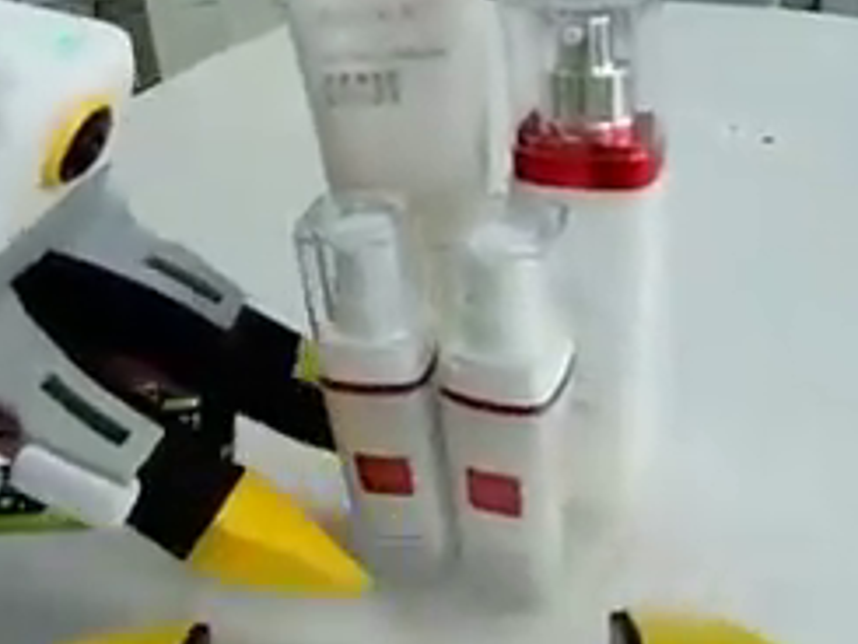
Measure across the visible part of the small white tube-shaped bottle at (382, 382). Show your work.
Real size: about 2.9 cm
Edge pixels: (322, 393), (433, 373)
Apparent size = sqrt((433 - 322)^2 + (393 - 373)^2) = 113 px
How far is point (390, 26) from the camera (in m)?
0.182
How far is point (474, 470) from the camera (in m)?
0.180
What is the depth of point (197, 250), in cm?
44.8
